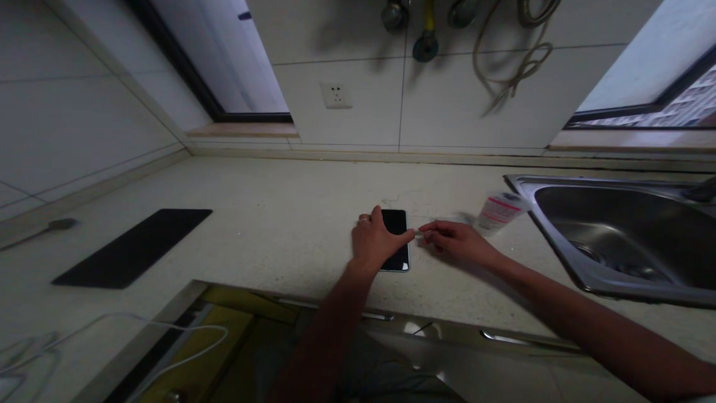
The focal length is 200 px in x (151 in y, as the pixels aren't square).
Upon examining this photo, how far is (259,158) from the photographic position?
857 mm

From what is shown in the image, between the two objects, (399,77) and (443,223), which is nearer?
(443,223)

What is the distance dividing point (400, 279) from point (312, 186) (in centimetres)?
42.7

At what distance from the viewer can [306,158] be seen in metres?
0.79

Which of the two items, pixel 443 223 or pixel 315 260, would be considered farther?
pixel 315 260

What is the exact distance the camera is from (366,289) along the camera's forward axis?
0.32 m

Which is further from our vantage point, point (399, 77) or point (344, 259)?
point (399, 77)

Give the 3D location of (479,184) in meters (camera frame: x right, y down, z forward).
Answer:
(0.358, -0.066, 0.549)

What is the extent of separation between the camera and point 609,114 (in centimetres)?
44.5

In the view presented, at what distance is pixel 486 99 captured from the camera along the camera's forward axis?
1.569 feet

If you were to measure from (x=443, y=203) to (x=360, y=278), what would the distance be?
0.33m

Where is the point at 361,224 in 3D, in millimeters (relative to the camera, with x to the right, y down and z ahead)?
(8, 61, 396)

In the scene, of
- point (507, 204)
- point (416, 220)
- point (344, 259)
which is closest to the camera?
point (507, 204)

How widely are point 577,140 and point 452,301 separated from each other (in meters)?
0.70

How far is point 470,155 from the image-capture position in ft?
2.06

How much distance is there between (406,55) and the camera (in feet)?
1.44

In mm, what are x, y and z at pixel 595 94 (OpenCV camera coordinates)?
(567, -339, 415)

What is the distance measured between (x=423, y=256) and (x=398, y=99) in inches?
21.72

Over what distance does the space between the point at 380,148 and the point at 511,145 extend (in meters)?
0.41

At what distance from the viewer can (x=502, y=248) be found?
37.7 cm

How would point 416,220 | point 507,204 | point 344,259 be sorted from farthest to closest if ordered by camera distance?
point 416,220
point 344,259
point 507,204

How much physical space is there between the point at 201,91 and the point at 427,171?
3.407 feet

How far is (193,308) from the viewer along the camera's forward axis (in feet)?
1.38
